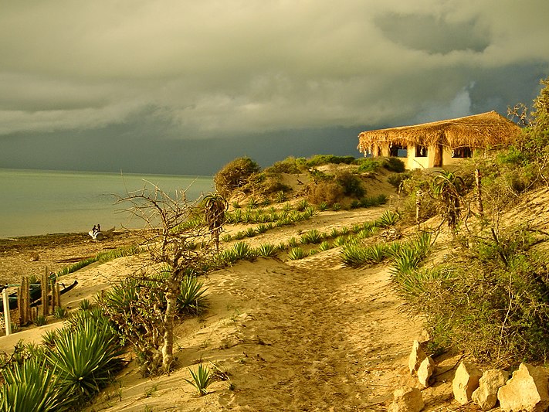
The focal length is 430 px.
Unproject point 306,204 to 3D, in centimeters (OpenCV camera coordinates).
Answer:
(156, -7, 2077)

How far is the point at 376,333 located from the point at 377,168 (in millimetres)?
20247

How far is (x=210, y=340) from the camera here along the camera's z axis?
626 centimetres

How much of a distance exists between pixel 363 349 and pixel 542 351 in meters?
2.36

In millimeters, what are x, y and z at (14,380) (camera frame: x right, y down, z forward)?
(-2918, 1959, 4832)

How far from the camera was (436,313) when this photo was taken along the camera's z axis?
17.3 feet

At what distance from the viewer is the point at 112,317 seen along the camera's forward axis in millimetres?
6050

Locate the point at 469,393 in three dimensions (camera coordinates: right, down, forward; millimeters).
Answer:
(1859, 1792, 4020)

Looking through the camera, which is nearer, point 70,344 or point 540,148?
point 70,344

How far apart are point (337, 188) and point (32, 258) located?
15.4 metres

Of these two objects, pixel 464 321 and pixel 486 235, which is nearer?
pixel 464 321

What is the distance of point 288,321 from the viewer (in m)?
7.37

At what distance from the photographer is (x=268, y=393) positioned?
487 cm

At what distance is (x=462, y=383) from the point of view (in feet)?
13.4

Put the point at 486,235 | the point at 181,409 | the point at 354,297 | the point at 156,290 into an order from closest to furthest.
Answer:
the point at 181,409 < the point at 156,290 < the point at 486,235 < the point at 354,297

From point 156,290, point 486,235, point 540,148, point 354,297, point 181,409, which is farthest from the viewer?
point 540,148

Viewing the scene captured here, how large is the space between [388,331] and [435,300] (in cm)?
153

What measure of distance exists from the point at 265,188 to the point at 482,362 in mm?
19328

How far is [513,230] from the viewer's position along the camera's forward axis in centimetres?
593

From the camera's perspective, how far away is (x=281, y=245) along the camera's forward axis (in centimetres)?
1413

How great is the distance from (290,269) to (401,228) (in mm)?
4741

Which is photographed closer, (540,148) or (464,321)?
(464,321)

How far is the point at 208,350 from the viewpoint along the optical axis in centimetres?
591
